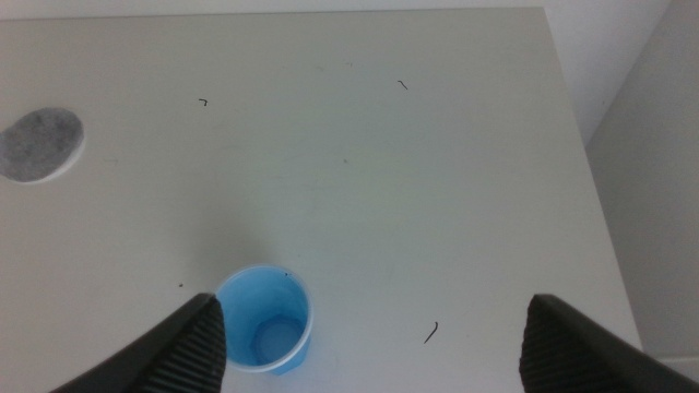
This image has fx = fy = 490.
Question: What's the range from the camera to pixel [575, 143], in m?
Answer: Approximately 0.476 metres.

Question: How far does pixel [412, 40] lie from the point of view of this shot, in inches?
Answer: Approximately 22.0 inches.

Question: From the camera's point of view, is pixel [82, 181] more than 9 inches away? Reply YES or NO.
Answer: YES.

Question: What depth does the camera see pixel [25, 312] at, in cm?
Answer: Approximately 41.7 centimetres.

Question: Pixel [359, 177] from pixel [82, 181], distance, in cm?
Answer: Approximately 26.9 centimetres.

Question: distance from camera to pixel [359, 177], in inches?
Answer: Approximately 18.6 inches.

